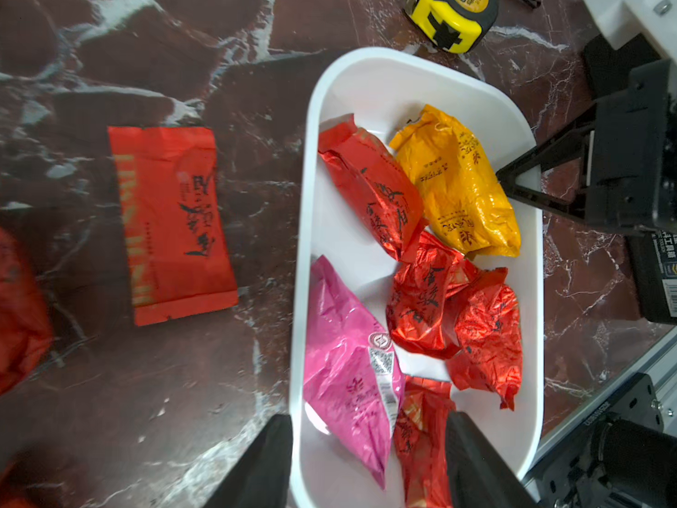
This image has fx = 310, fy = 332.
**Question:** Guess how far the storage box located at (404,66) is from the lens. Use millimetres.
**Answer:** The camera is 179mm from the storage box located at (404,66).

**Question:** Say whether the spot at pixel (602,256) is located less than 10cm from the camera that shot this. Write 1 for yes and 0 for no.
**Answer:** 0

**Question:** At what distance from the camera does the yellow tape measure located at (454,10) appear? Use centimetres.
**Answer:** The yellow tape measure located at (454,10) sits about 24.4cm away.

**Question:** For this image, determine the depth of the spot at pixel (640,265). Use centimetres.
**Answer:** Roughly 33.6cm.

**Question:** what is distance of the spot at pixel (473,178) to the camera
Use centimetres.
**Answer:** Looks like 19.2cm.

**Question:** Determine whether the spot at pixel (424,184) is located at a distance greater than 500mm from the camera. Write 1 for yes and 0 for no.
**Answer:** 0

